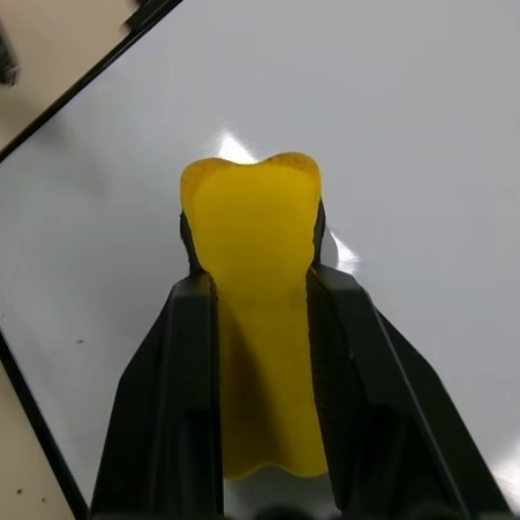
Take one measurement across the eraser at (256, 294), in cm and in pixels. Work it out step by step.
True size ≈ 6.3 cm
Edges: (249, 162), (266, 466)
Size in pixels = √((266 − 249)² + (466 − 162)²) = 304 px
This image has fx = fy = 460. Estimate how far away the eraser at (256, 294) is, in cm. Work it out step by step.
Depth = focal length × true size ÷ size in pixels = 460 × 6.3 ÷ 304 = 9.5 cm
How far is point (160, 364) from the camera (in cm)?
6.9
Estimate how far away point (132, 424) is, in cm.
6.3
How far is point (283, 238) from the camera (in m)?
0.097
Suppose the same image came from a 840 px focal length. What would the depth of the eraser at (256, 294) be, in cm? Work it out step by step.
Depth = focal length × true size ÷ size in pixels = 840 × 6.3 ÷ 304 = 17.4 cm
